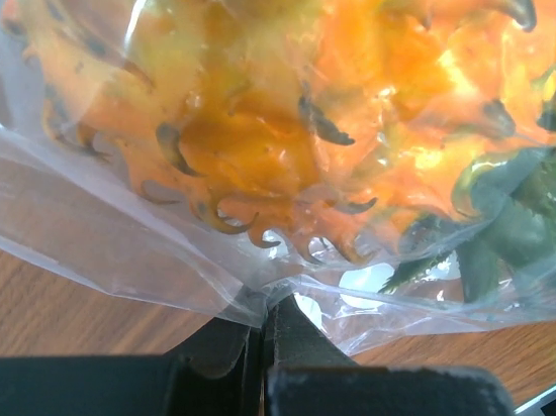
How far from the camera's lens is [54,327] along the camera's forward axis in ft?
0.664

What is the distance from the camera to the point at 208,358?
72mm

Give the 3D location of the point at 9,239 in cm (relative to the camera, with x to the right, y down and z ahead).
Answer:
(-12.1, 1.4, 18.1)

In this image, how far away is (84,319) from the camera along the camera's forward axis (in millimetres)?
201

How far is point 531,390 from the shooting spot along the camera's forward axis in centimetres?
25.0

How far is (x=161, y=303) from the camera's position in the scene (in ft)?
0.654

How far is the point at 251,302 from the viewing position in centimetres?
10.9

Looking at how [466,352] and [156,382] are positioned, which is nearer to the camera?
[156,382]

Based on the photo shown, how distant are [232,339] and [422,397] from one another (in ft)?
0.192

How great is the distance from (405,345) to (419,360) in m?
0.019

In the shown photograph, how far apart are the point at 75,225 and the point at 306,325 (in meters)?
0.135

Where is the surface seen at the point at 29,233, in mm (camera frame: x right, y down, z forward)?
(-113, 12, 182)

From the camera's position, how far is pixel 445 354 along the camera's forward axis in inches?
9.00

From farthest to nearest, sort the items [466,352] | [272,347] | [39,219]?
[466,352] > [39,219] > [272,347]

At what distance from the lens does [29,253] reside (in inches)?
7.15

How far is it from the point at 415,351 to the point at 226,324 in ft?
0.560

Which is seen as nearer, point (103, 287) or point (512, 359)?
point (103, 287)
